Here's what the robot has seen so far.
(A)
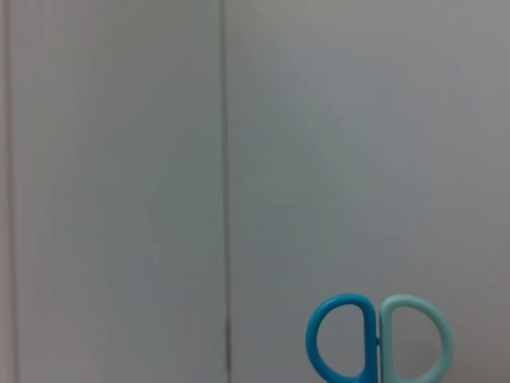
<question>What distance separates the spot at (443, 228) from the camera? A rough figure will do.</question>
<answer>0.34 meters.</answer>
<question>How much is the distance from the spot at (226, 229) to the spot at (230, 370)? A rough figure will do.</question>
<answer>0.13 meters.</answer>
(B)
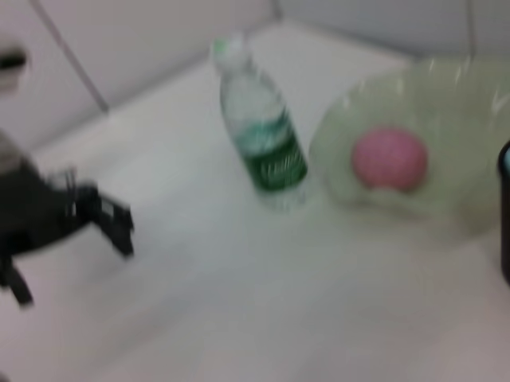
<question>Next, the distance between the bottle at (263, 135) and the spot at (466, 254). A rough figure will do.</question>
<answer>0.19 meters.</answer>
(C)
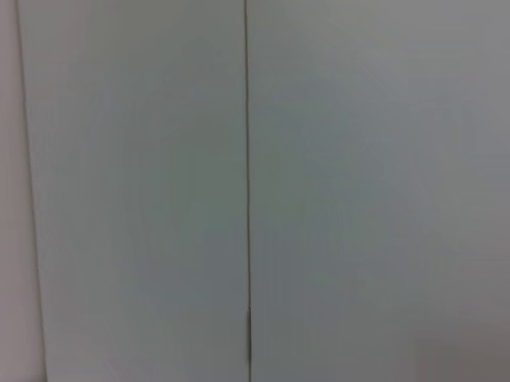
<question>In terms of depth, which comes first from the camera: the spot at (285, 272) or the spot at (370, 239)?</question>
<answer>The spot at (370, 239).</answer>
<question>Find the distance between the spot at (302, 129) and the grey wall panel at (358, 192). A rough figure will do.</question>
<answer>0.06 meters.</answer>
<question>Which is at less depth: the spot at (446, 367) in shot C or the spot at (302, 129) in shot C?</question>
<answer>The spot at (446, 367) in shot C.</answer>
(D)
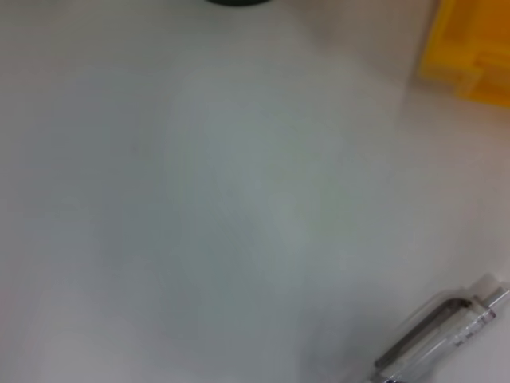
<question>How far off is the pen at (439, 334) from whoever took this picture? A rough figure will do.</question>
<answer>0.18 meters.</answer>
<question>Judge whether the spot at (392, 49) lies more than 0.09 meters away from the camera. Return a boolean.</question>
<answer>True</answer>
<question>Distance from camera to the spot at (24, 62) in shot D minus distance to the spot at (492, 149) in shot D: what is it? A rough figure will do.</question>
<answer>0.03 meters.</answer>
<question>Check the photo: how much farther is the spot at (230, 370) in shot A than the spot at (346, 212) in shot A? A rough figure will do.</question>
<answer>0.07 meters.</answer>
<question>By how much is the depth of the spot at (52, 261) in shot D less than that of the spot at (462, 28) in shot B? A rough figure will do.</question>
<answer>0.32 meters.</answer>
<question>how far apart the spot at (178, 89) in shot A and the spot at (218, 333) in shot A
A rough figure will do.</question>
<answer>0.24 meters.</answer>
